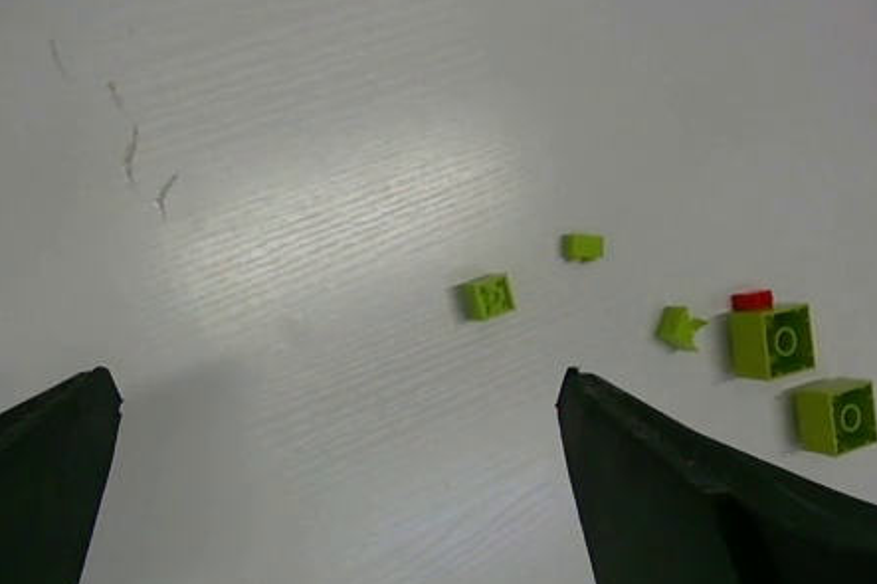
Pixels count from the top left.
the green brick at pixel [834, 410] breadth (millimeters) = 40
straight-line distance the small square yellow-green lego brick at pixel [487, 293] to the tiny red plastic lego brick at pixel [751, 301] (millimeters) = 149
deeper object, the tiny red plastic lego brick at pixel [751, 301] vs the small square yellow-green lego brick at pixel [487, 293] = tiny red plastic lego brick
